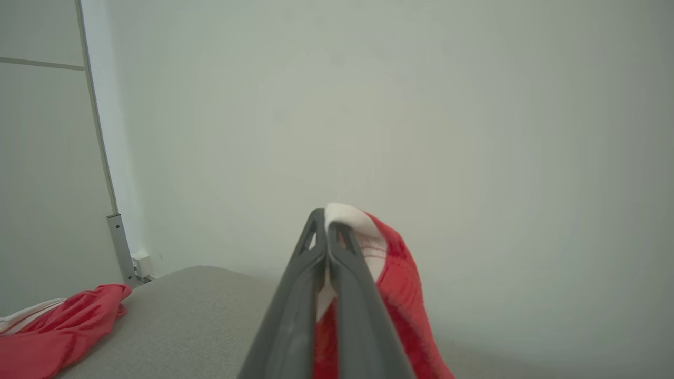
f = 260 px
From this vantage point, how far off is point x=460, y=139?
45.7 cm
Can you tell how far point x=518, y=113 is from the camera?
40.9 cm
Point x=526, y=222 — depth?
44.2 cm
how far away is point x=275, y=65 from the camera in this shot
57.9 cm
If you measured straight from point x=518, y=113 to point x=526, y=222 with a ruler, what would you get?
18.6 cm
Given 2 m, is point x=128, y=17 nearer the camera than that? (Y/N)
Y
